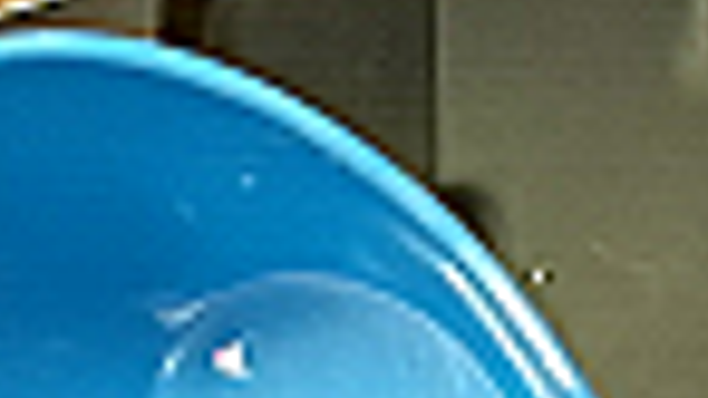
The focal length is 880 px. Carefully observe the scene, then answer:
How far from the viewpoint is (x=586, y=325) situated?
0.407m

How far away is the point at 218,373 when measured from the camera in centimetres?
19.2

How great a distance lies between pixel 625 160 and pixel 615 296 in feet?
0.227

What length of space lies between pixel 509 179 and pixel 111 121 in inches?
12.54

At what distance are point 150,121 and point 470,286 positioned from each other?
0.211 ft

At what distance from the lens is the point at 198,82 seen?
0.134 meters

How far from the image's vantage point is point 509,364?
150 millimetres

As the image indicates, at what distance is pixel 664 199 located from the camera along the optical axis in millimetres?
409

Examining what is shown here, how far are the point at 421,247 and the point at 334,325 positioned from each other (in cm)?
4.6

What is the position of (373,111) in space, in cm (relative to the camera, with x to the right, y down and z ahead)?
(1.3, -5.1, 53.0)

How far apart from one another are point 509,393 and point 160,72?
0.257 ft

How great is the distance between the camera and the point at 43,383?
0.640 feet

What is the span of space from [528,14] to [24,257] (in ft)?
1.136

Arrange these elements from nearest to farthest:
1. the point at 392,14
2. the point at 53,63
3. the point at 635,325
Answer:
the point at 53,63 → the point at 635,325 → the point at 392,14

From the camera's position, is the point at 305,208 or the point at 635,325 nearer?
the point at 305,208

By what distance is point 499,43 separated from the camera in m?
0.473

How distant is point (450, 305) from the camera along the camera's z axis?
0.510ft

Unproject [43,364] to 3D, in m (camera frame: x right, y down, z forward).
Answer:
(-0.064, 0.035, 0.194)

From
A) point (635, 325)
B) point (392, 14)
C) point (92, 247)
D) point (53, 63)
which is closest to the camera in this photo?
point (53, 63)

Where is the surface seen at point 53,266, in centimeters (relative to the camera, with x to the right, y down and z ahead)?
(-5.8, 1.4, 18.4)

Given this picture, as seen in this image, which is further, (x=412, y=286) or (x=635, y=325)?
(x=635, y=325)

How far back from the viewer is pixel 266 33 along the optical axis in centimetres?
60.5
